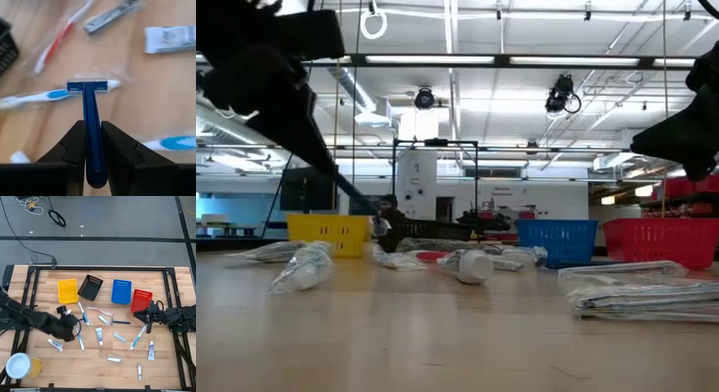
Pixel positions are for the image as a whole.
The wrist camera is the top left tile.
**Would the gripper still be short of the blue razor near (x=87, y=86) after advancing 3 cm in the direction it points? Return JSON.**
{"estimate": true}

**Would you say the wrapped toothbrush near (x=38, y=98) is left or right of the gripper? Return JSON.**
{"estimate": "left"}

**How far must the jaws travel forward to reach the level of the wrapped toothbrush near (x=38, y=98)? Give it in cm. Return JSON.**
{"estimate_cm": 11.3}

**Determine whether the gripper is lined up with the blue razor near (x=87, y=86) to a tolerance of 3 cm. Return JSON.**
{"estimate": true}

